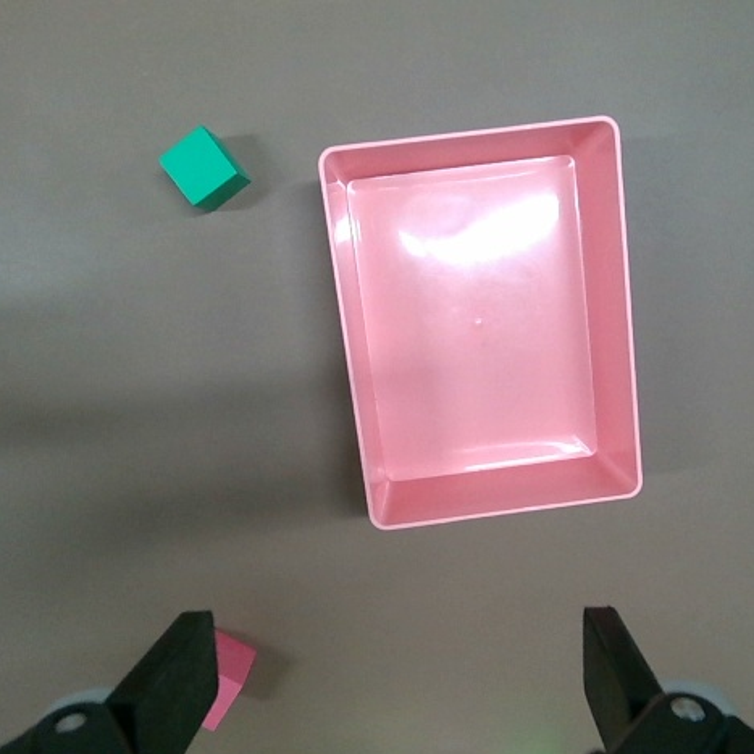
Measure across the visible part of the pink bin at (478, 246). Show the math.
Physical size ≈ 32.6 cm
Edges: (467, 133), (509, 510)
Size in the image = √((509 − 467)² + (510 − 133)²) = 379 px
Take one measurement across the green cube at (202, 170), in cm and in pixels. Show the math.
Physical size ≈ 5.2 cm
Edges: (179, 189), (226, 152)
Size in the image = √((226 − 179)² + (189 − 152)²) = 60 px
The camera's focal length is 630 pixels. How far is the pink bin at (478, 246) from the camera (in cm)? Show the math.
Depth = focal length × physical size ÷ size in the image = 630 × 32.6 ÷ 379 = 54.2 cm
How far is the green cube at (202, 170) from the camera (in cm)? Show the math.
Depth = focal length × physical size ÷ size in the image = 630 × 5.2 ÷ 60 = 54.6 cm
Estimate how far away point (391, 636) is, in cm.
67.2
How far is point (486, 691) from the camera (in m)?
0.688
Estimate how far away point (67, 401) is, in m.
0.612
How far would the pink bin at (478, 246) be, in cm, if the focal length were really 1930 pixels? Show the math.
Depth = focal length × physical size ÷ size in the image = 1930 × 32.6 ÷ 379 = 166.0 cm
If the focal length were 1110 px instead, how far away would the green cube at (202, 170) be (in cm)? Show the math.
Depth = focal length × physical size ÷ size in the image = 1110 × 5.2 ÷ 60 = 96.2 cm
